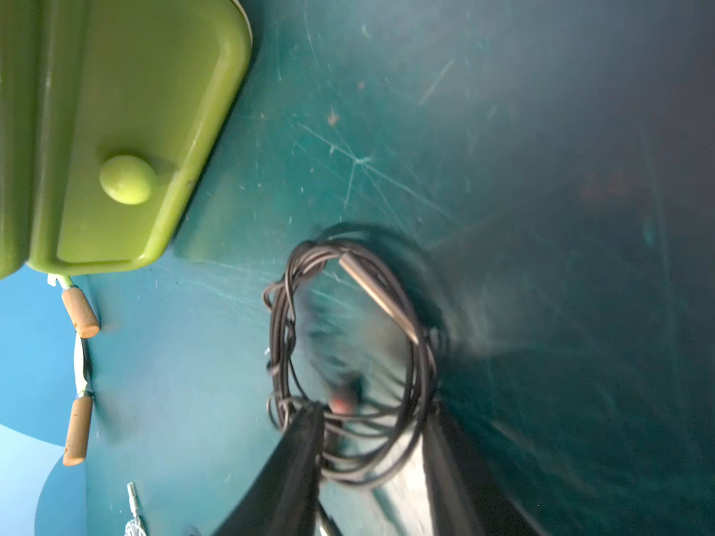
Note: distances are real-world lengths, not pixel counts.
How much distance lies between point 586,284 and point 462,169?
4.3 centimetres

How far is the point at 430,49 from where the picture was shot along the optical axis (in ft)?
0.298

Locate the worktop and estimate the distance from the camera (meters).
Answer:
[538, 185], 0.076 meters

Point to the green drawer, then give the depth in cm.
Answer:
(132,116), 14.8 cm

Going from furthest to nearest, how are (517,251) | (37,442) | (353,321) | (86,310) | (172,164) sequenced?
(37,442)
(86,310)
(172,164)
(353,321)
(517,251)

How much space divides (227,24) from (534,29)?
0.132m

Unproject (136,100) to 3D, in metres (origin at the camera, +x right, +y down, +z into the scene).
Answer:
(-0.106, -0.075, 0.143)

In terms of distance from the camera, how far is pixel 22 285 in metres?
0.543

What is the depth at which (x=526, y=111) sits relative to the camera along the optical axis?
7.6cm

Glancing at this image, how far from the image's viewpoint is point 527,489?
0.083 metres

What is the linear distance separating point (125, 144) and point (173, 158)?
0.076ft

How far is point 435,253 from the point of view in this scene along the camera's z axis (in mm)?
96

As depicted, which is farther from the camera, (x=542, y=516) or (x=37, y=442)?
(x=37, y=442)

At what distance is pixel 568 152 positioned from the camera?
0.071 m

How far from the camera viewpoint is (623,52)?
6.3 cm

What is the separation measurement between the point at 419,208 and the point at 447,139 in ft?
0.070

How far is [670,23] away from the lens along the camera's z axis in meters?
0.058

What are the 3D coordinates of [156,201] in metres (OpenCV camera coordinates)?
(-0.129, -0.040, 0.194)

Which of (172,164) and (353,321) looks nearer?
(353,321)
